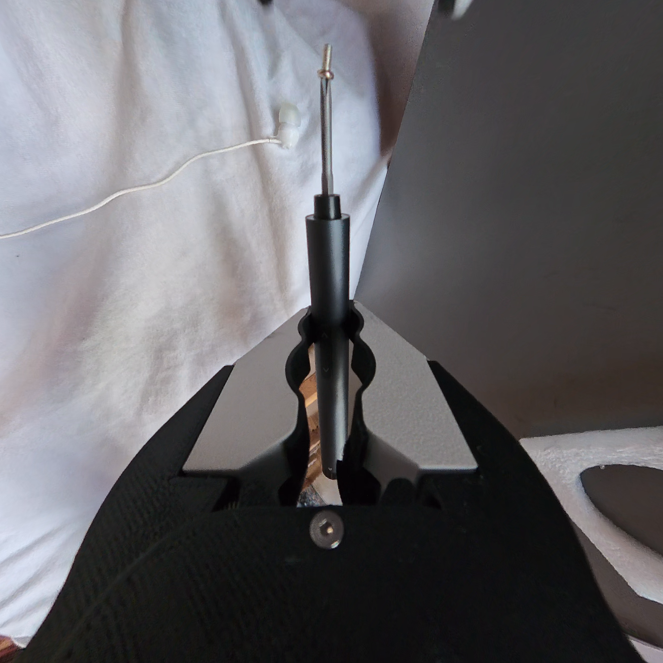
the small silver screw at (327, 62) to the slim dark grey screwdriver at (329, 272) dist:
6 cm
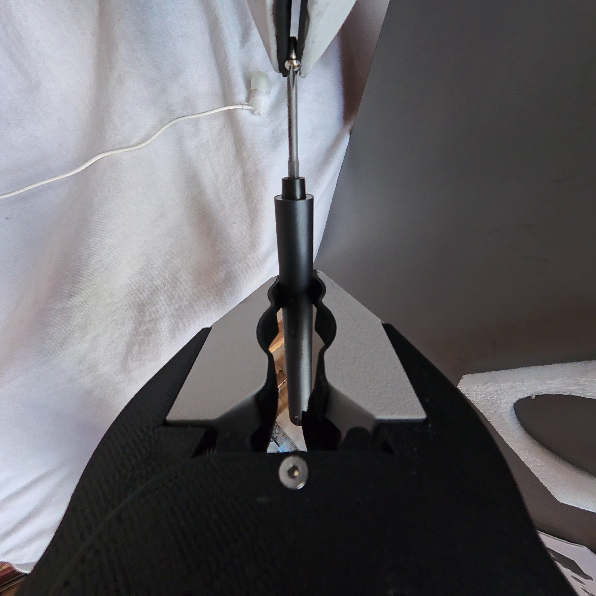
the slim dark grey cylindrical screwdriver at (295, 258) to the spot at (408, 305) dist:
15 cm
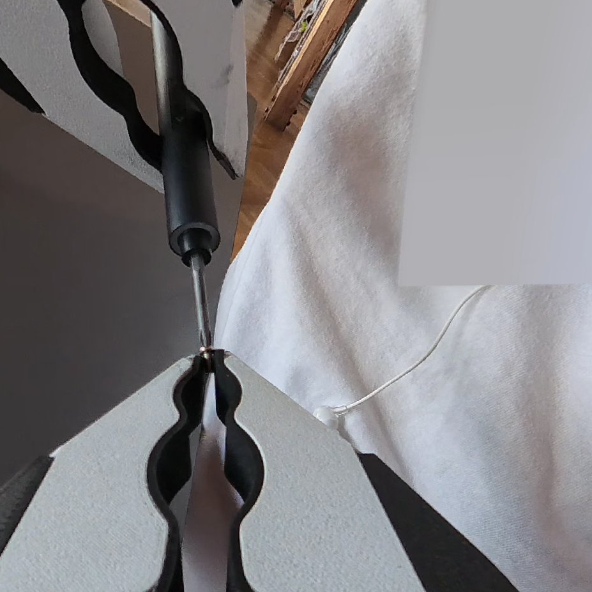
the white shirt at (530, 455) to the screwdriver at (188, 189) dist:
15 cm
